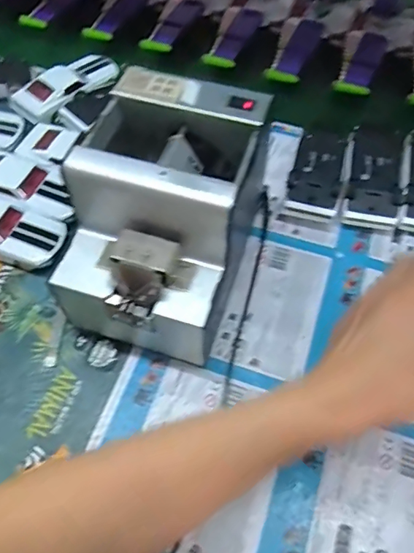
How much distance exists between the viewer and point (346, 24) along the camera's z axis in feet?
2.047

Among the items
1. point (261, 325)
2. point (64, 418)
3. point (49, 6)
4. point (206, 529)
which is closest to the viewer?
point (206, 529)

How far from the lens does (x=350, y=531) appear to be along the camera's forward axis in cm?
34.4

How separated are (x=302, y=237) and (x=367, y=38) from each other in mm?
307

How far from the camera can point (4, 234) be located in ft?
1.475

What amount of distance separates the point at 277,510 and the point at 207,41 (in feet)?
1.740

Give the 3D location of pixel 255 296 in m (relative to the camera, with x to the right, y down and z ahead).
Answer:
(0.044, 0.019, 0.442)

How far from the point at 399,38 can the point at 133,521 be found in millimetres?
619

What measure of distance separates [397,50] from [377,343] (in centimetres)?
46.1

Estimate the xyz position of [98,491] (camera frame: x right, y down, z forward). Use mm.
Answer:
(-58, 115, 261)

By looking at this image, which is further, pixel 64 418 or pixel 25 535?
pixel 64 418

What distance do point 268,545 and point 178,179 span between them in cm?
26.2

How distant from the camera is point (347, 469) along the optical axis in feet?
1.198

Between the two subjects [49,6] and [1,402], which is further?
[49,6]

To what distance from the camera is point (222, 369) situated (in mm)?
407

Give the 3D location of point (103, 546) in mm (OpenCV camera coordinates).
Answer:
(-54, 140, 254)

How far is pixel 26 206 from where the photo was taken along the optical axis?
0.463m

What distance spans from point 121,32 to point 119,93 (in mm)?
299

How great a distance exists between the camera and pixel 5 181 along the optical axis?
0.477 meters

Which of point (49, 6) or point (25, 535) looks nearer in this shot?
point (25, 535)

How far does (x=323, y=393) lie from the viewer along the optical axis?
287 millimetres

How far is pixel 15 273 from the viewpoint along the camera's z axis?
0.457 metres

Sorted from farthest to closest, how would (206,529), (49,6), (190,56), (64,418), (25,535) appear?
(49,6) > (190,56) > (64,418) > (206,529) > (25,535)
